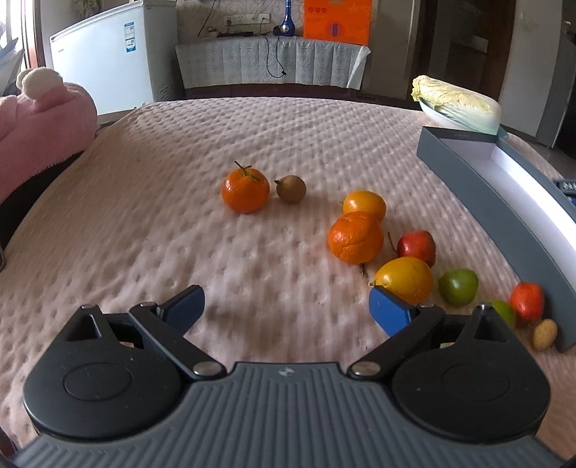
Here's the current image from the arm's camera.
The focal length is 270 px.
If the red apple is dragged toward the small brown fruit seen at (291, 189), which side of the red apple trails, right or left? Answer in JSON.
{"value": "right"}

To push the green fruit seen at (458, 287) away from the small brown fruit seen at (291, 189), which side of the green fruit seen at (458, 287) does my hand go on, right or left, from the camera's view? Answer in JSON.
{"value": "left"}

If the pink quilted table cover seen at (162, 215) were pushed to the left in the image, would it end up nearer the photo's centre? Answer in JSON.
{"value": "no"}

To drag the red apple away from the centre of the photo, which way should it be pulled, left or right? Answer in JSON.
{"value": "right"}

